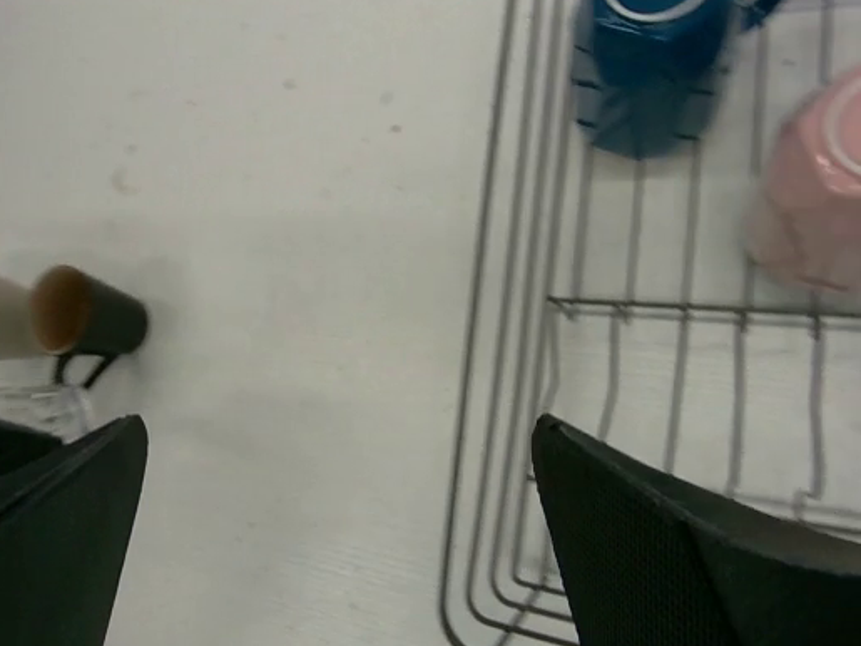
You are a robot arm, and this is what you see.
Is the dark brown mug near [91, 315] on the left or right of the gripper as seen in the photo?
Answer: Left
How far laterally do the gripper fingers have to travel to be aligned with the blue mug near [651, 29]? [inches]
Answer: Right by 5.5 inches
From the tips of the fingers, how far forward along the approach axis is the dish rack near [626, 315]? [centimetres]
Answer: 18.4 centimetres
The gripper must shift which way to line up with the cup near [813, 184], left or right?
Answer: Right
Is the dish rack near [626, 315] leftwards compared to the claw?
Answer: No
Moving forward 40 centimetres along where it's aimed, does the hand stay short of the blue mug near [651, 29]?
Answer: No
